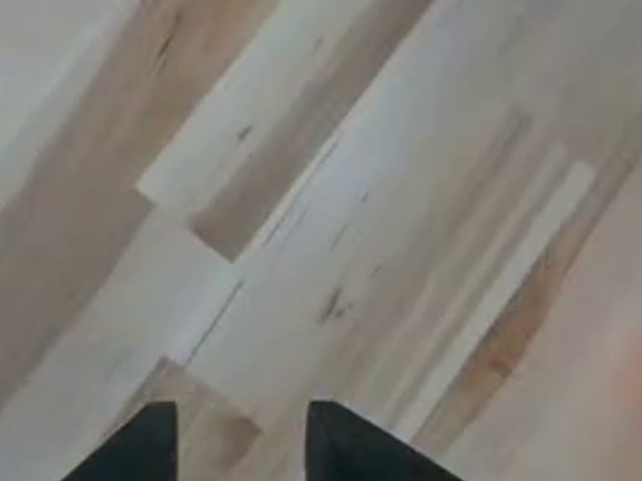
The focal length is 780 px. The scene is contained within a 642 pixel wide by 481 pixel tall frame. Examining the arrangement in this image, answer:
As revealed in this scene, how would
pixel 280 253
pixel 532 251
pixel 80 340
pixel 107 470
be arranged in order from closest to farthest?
pixel 107 470, pixel 80 340, pixel 280 253, pixel 532 251

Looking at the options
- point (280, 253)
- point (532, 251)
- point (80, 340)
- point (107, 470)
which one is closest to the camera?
point (107, 470)

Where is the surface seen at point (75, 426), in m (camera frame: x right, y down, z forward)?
(-0.083, 0.063, 0.251)

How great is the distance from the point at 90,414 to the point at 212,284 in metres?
0.062

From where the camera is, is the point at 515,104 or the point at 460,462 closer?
the point at 460,462

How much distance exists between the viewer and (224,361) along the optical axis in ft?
0.880

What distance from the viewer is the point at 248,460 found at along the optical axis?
26.5cm

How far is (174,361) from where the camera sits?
264mm

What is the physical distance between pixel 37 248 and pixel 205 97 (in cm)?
8.1

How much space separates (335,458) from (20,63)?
0.735 feet

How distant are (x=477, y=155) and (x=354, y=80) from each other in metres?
0.053

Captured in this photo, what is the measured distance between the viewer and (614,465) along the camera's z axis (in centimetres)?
29.9

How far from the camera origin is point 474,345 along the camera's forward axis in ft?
0.961

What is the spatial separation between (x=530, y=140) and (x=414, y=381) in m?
0.101

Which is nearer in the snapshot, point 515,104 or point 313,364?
point 313,364

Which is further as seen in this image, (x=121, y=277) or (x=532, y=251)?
(x=532, y=251)

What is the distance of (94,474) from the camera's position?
0.077 meters

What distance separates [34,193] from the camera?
0.854ft

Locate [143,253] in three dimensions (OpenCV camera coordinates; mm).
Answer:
(-62, 4, 267)

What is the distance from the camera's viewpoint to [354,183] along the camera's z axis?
11.46 inches

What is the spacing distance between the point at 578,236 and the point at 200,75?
151mm

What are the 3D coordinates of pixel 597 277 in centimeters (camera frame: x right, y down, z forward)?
(10.0, 1.5, 30.9)

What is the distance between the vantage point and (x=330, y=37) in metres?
0.298
